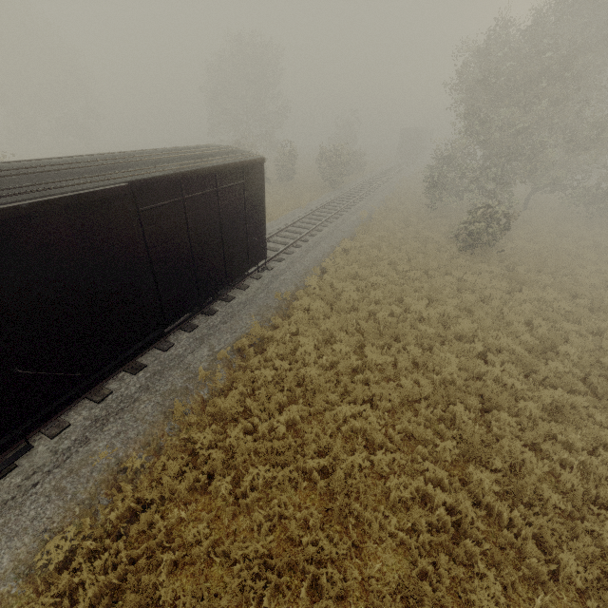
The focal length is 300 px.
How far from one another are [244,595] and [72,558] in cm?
305

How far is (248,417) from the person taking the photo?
791cm

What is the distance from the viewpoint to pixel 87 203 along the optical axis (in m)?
5.46

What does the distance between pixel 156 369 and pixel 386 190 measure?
2920 centimetres

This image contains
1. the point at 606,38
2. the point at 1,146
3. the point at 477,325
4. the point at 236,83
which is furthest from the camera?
the point at 1,146

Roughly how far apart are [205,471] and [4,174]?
6.55 metres

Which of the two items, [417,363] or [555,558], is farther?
[417,363]

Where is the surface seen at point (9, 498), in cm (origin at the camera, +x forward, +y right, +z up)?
(553, -535, -353)

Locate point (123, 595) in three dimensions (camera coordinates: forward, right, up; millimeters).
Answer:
(4945, -2929, -4737)

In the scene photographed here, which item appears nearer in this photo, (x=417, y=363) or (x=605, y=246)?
(x=417, y=363)

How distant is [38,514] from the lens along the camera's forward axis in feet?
17.7

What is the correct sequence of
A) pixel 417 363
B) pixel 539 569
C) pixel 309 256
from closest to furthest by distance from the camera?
pixel 539 569
pixel 417 363
pixel 309 256

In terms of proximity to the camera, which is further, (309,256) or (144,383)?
(309,256)

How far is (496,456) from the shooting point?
7102mm

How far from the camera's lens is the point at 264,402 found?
7.78 metres

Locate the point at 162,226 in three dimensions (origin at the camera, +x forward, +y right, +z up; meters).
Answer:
(7.11, -3.30, 1.81)

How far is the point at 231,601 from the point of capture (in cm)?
493

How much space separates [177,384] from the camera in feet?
26.5

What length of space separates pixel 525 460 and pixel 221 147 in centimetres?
1218

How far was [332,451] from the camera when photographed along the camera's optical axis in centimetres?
665
